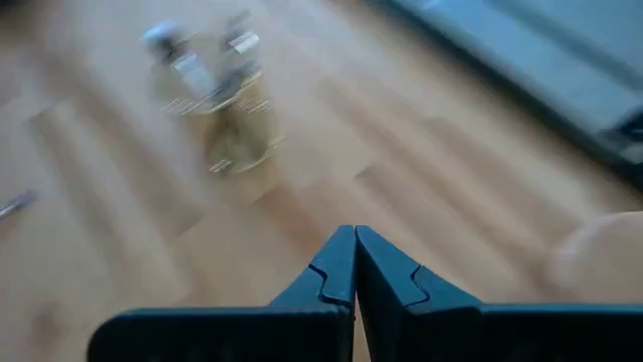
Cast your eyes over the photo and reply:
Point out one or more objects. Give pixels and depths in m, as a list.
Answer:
- cup (217,101): 0.239 m

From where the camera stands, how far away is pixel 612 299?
23.4 cm

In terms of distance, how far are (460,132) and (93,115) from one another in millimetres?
395

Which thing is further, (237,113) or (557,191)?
(557,191)

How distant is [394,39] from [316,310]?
0.405 metres

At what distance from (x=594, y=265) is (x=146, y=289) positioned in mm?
360

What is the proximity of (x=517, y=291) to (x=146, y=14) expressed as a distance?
52.3 cm

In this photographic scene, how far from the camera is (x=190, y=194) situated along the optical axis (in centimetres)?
31.3

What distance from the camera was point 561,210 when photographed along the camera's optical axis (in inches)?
11.62

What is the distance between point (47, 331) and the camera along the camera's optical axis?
0.265m

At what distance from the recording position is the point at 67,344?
0.261 m

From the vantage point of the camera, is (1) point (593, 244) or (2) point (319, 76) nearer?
(1) point (593, 244)

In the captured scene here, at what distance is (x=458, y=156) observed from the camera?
0.321m

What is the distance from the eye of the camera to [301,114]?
34.8 cm

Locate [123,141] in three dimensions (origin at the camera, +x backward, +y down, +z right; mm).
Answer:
(-340, -44, -217)

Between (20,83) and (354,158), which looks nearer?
(354,158)

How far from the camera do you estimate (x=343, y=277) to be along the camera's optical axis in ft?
0.225

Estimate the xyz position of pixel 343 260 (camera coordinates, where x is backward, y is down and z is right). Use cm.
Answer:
(-7.7, 1.8, 0.3)
